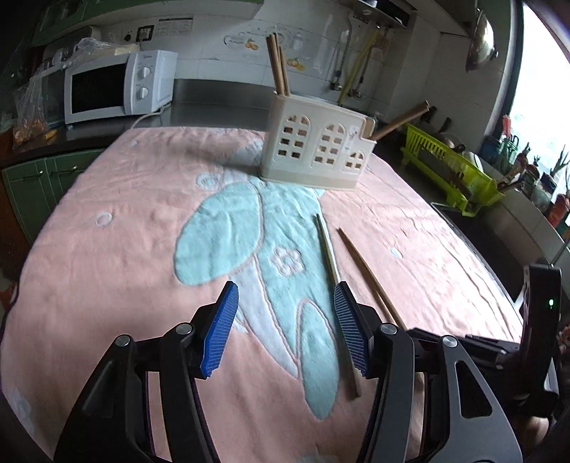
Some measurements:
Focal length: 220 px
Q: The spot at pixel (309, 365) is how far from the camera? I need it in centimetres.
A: The camera is 15.6 centimetres from the spot at pixel (309, 365).
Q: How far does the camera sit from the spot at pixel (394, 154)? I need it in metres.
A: Roughly 0.943 metres from the viewpoint.
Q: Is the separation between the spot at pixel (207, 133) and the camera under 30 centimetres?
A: Nope.
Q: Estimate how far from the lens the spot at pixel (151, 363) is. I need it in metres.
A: Looks like 0.060 metres.
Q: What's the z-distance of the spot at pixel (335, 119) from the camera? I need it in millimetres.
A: 303 millimetres, roughly.
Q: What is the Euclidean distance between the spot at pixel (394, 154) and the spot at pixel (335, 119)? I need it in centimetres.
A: About 81.0 centimetres apart.
